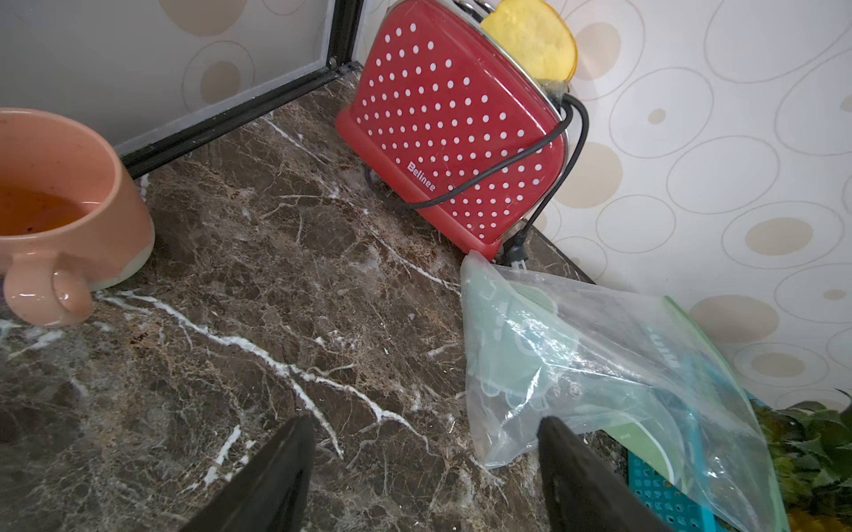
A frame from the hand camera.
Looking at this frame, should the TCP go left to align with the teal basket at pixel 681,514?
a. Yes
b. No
b. No
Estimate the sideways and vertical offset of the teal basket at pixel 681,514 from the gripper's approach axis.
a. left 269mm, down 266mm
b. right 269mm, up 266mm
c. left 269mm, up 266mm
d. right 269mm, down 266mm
d. right 269mm, down 266mm
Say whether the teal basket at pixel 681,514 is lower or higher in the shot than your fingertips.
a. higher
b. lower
b. lower
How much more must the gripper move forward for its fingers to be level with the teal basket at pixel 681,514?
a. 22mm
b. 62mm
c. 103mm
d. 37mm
c. 103mm
